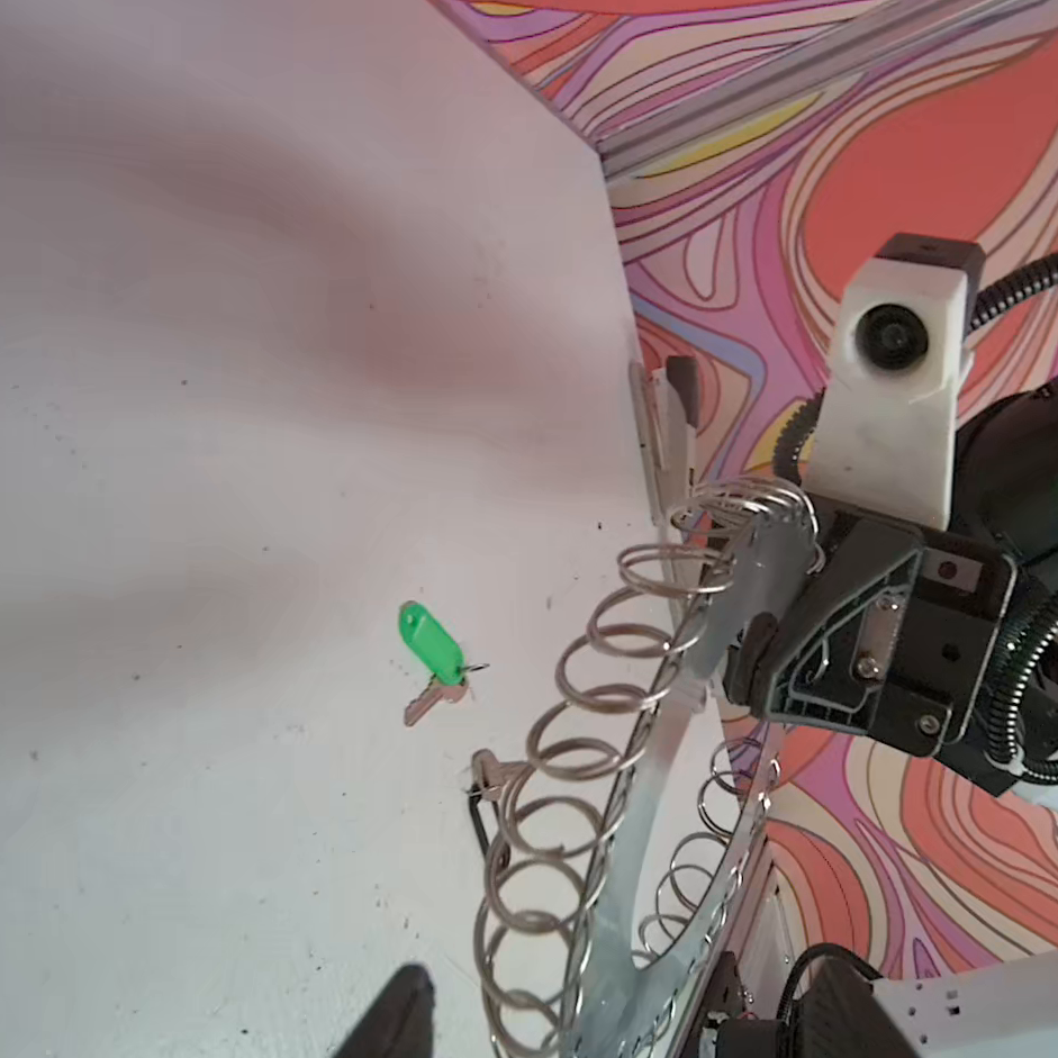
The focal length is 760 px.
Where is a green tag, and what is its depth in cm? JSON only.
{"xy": [426, 635], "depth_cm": 38.3}
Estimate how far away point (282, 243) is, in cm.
34.3
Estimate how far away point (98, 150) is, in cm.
26.7
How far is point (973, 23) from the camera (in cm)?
71.1
